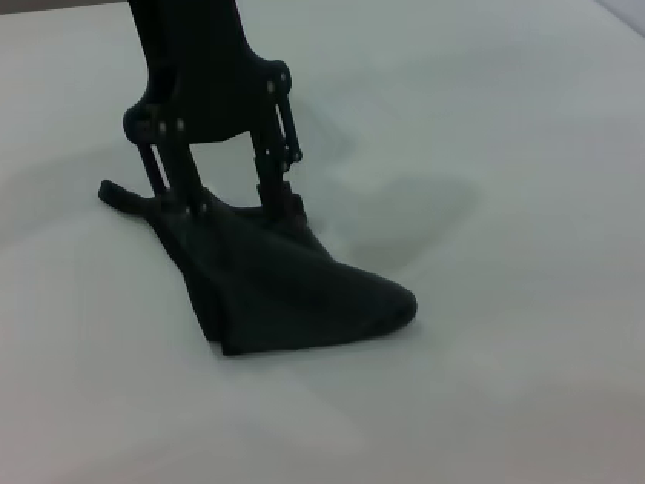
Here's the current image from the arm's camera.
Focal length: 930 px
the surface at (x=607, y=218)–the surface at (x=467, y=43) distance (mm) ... 217
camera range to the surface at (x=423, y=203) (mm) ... 540
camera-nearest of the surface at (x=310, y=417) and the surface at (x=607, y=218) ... surface at (x=310, y=417)
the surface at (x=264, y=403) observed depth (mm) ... 421
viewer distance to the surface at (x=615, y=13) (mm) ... 735
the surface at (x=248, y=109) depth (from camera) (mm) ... 430
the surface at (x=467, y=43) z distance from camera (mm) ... 695
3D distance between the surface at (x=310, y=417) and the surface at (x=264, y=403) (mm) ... 22
